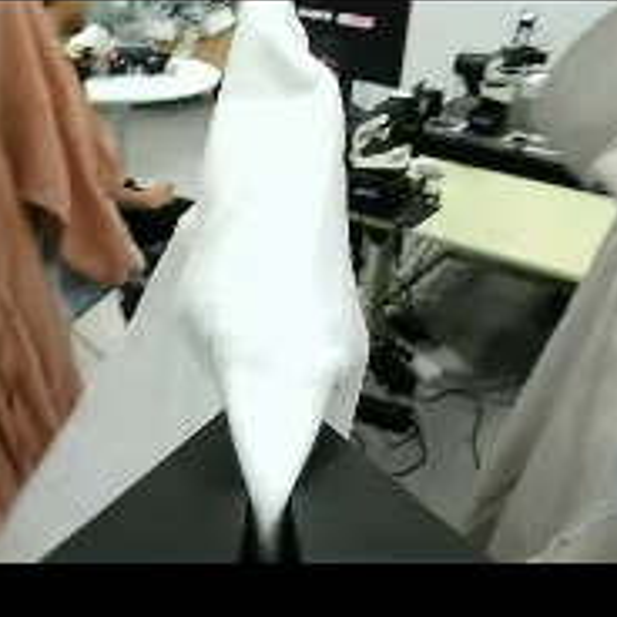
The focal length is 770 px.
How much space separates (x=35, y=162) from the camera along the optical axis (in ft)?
2.888

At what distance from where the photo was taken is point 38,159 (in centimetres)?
88.0

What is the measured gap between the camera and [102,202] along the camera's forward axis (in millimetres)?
965

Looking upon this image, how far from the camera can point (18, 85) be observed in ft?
2.842

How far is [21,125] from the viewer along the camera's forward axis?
34.38 inches
